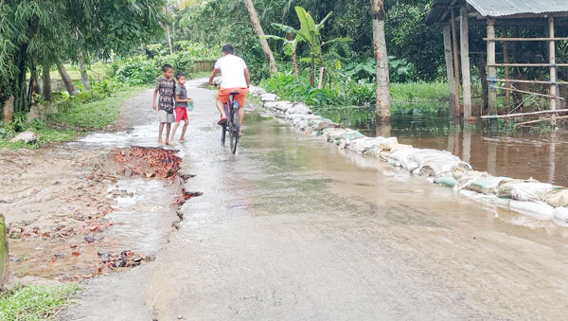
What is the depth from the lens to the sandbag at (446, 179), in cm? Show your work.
Opposite edges: (435, 176), (456, 182)
True size parallel to the image plane ~ 25.2 cm
Size in the image = sqrt((456 - 435)**2 + (182 - 176)**2) = 22 px
Focal length ~ 590 px
Depth = focal length * true size / size in the image = 590 * 25.2 / 22 = 675.8 cm
